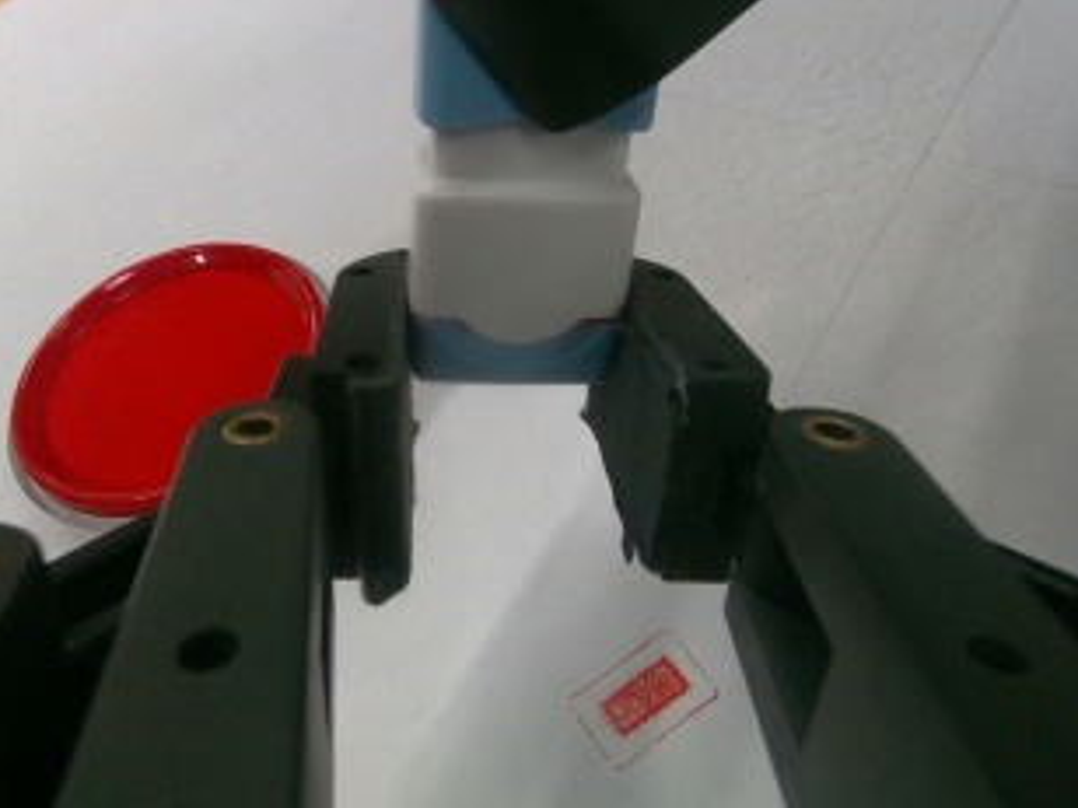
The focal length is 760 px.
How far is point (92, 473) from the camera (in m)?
0.161
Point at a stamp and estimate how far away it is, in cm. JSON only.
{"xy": [645, 697], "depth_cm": 12.8}
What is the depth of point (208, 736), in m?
0.044
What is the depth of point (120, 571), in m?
0.072
